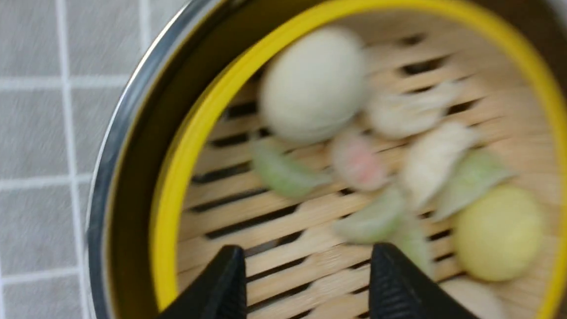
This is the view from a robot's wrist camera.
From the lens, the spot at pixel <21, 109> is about 239 mm away.
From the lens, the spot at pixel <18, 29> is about 235 mm away.
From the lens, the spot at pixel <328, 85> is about 192 mm away.
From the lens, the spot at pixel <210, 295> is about 87 mm away.
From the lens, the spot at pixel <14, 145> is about 239 mm away.
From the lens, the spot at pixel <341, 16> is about 197 mm away.
